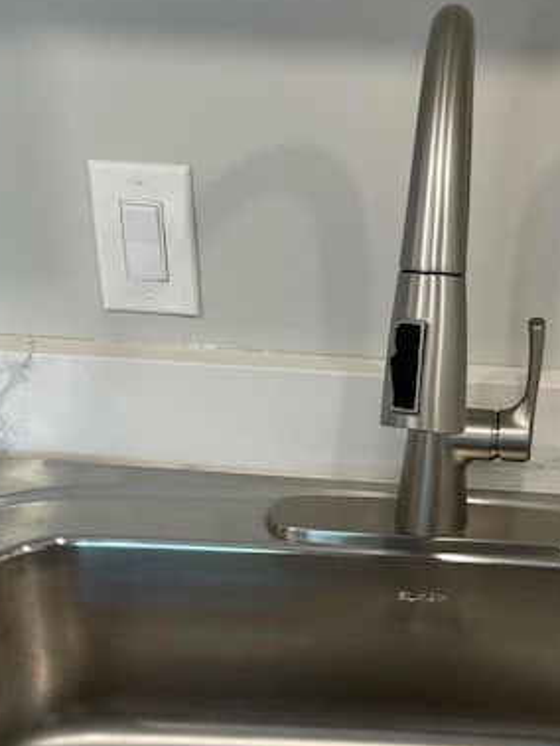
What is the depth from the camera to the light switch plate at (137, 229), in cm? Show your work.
Edge pixels: (137, 162), (150, 314)
True size parallel to the image plane ≈ 11.5 cm
Size in the image = √((150 - 137)² + (314 - 162)²) = 153 px
Focal length ≈ 1230 px
Depth = focal length × true size / size in the image = 1230 × 11.5 / 153 = 92.5 cm
